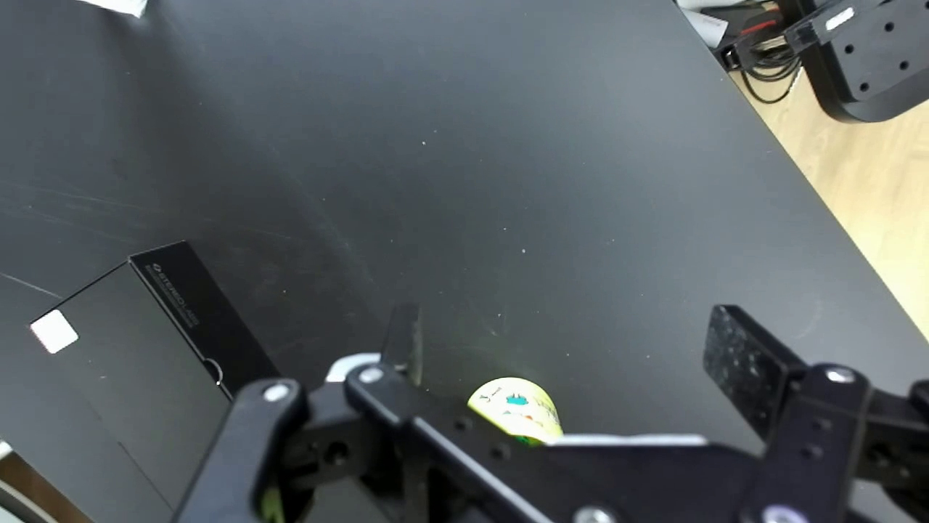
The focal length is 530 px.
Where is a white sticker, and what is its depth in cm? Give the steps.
Location: (54, 332)
Edge pixels: (43, 315), (64, 347)
Size in the image = √((64 - 43)² + (347 - 315)²) = 38 px
Real size ≈ 2.8 cm
Distance from the camera = focal length × real size / size in the image = 530 × 2.8 / 38 = 39.1 cm
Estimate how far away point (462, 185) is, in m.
0.44
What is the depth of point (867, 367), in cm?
46.2
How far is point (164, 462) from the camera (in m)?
0.41
